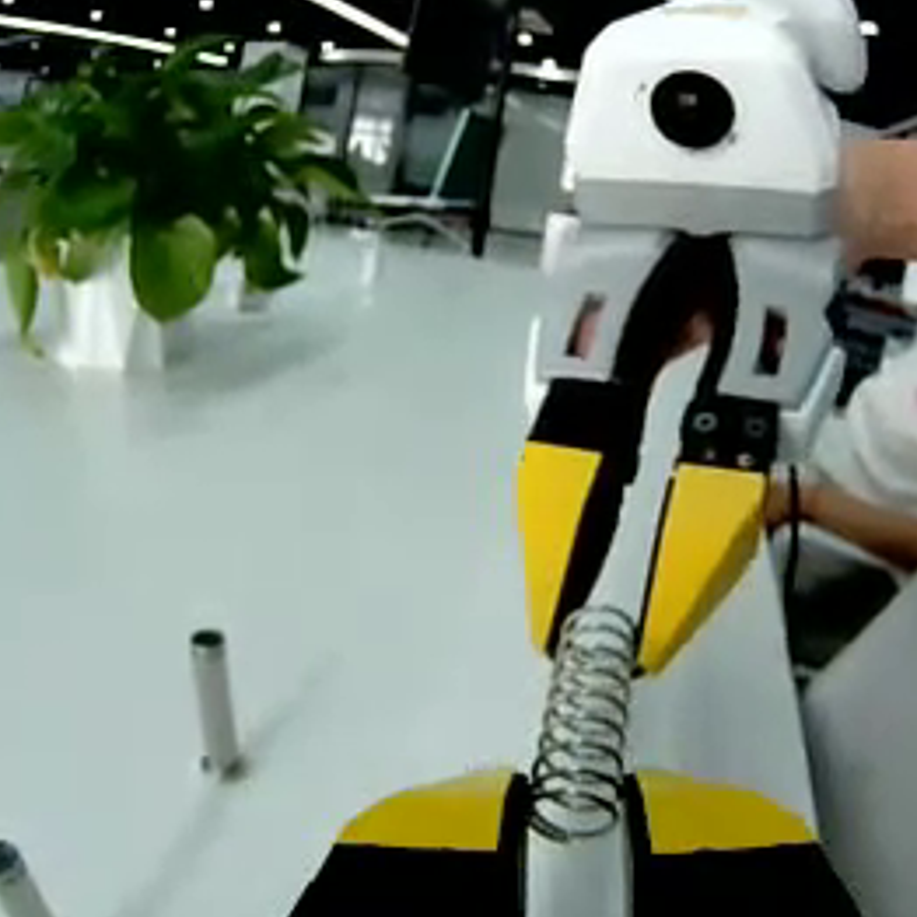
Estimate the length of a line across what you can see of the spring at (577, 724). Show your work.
Actual size ≈ 1.5 cm
Edges: (545, 721), (629, 729)
Size in the image = √((629 - 545)² + (729 - 721)²) = 84 px
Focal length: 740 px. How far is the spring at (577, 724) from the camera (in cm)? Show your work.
Distance from the camera = focal length × actual size / size in the image = 740 × 1.5 / 84 = 13.2 cm
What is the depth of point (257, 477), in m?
0.45
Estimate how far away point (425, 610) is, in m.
0.35
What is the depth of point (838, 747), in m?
0.28
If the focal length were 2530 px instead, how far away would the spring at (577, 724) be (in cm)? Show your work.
Distance from the camera = focal length × actual size / size in the image = 2530 × 1.5 / 84 = 45.2 cm
